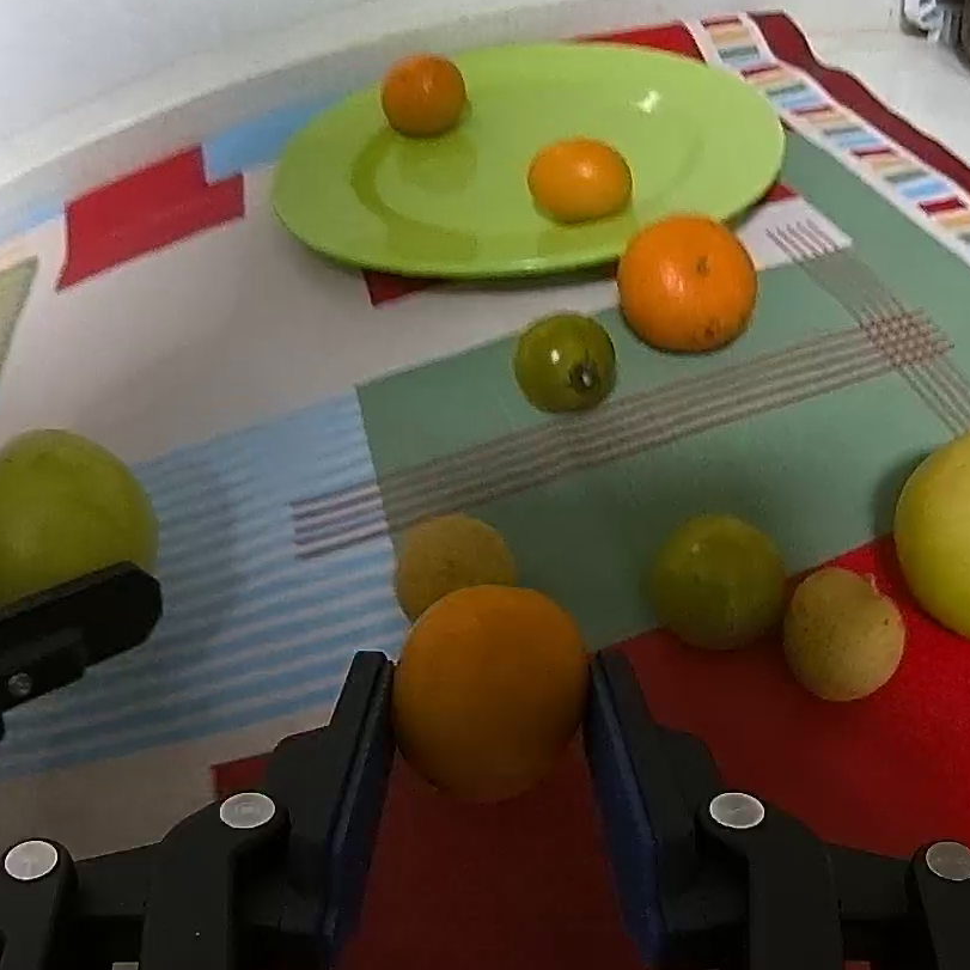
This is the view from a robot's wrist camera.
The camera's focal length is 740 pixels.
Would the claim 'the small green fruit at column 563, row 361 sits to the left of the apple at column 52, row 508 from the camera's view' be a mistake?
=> Yes.
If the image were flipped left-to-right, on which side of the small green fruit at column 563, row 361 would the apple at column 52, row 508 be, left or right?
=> Right.
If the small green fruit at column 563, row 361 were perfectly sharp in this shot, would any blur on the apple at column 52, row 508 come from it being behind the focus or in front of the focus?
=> In front of the focus.
